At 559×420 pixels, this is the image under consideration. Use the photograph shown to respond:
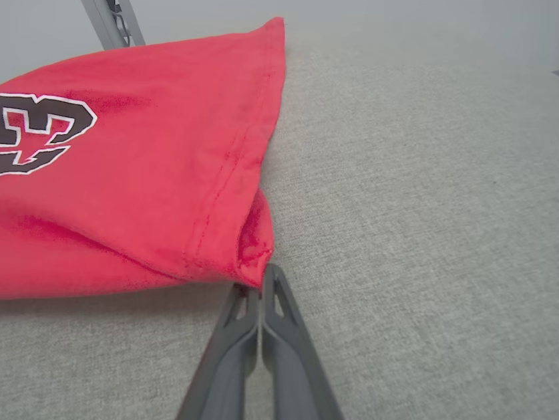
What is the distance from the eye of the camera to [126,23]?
1.767ft

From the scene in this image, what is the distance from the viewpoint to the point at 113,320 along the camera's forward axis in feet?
0.41

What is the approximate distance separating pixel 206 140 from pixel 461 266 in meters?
0.14

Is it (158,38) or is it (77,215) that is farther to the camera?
(158,38)

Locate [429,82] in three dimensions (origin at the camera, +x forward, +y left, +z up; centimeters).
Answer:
(23.6, -10.3, 8.8)

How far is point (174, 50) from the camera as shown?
0.903ft

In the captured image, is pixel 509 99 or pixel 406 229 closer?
pixel 406 229

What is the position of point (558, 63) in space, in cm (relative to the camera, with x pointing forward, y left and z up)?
(79.0, -64.5, 33.9)

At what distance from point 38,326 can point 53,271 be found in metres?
0.02

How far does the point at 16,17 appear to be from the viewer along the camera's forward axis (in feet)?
1.58

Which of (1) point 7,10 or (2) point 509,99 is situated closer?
(2) point 509,99

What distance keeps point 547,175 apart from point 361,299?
0.12 metres

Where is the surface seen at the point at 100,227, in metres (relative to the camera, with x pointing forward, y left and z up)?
(0.135, 0.076, -0.007)

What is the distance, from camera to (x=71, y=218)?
0.14 m

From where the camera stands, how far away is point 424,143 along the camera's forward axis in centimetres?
18.6

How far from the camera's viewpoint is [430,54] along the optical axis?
27.3 centimetres

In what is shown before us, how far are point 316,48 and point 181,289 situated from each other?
0.26m

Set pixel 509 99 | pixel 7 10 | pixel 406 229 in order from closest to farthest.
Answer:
pixel 406 229 < pixel 509 99 < pixel 7 10

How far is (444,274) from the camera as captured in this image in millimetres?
131

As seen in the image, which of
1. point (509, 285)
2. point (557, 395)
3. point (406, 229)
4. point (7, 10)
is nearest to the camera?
point (557, 395)

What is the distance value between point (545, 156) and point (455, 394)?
0.439ft

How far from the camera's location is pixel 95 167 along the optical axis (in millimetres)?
175

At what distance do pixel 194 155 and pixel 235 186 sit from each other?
4.3 centimetres
